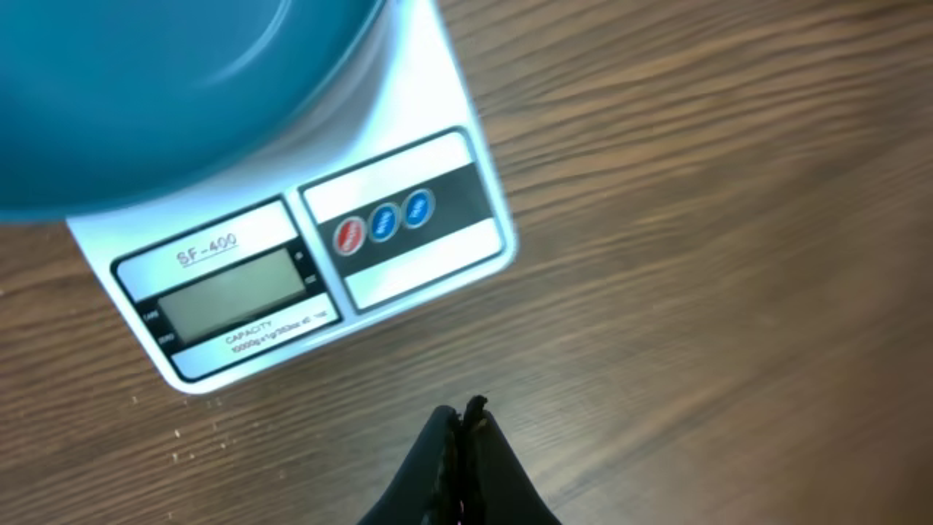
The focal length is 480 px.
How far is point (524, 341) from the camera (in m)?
0.22
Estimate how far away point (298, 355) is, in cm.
20.7
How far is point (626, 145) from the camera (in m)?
0.22
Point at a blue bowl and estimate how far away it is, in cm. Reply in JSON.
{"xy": [153, 86], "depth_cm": 15.0}
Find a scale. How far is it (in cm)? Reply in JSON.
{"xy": [260, 263], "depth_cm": 18.0}
